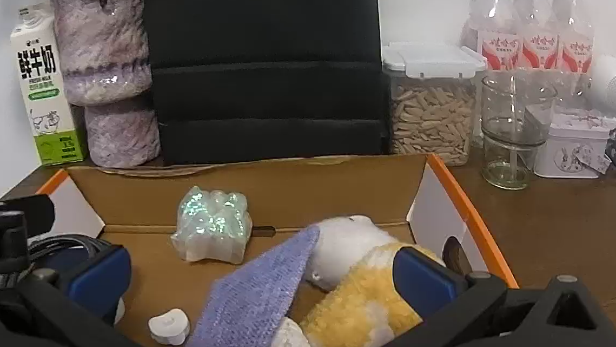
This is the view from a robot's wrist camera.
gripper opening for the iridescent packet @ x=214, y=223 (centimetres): 5.8
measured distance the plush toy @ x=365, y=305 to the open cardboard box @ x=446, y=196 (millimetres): 117
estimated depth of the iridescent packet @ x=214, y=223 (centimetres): 29.4
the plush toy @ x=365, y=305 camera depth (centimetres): 19.7
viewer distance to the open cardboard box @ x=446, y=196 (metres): 0.269
